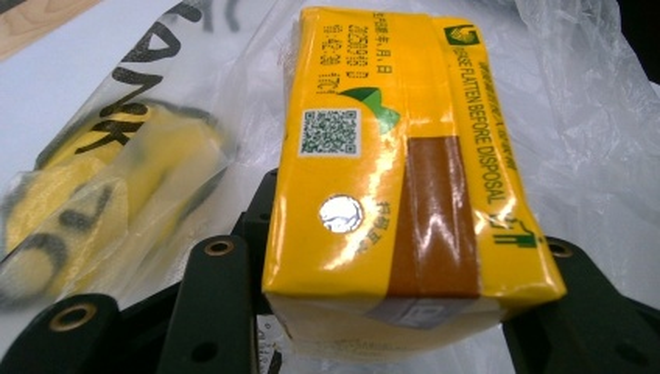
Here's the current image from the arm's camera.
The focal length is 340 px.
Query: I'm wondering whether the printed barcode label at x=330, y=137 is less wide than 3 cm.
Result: yes
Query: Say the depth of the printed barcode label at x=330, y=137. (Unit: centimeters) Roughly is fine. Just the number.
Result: 7
